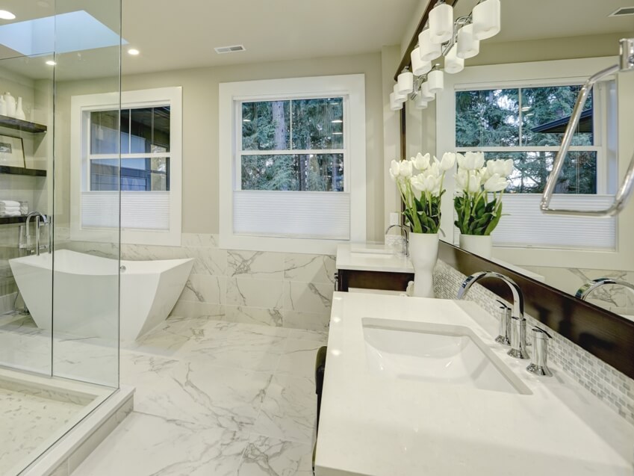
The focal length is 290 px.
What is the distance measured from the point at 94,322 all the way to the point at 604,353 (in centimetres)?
258

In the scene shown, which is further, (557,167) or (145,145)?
(145,145)

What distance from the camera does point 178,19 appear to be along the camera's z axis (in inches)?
88.8

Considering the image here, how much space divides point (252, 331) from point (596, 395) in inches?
103

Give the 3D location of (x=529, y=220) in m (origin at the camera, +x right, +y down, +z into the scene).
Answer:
(0.66, -0.05, 0.89)

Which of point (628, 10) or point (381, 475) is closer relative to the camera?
point (381, 475)

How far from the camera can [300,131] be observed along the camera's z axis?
115 inches

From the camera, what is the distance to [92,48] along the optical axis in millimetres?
2052

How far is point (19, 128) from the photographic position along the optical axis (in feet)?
8.40

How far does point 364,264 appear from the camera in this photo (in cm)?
178

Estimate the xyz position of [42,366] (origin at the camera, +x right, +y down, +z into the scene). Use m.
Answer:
(-1.81, 0.85, 1.91)

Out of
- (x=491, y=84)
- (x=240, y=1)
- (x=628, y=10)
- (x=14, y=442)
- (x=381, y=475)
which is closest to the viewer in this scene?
(x=381, y=475)

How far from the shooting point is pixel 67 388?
1.69 m

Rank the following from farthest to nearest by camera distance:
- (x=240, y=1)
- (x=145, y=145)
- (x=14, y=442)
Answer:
(x=145, y=145) > (x=240, y=1) > (x=14, y=442)

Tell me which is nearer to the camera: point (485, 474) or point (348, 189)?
point (485, 474)

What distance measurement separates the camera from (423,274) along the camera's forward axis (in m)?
1.45

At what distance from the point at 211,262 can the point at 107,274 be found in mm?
1112

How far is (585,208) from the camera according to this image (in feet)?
2.00

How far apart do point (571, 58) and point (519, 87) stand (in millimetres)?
217

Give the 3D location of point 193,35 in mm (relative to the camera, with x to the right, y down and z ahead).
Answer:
(-1049, -1721, 2456)

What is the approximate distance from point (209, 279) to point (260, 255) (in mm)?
639

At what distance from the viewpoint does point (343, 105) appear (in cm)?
284

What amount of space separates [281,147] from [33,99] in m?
2.21
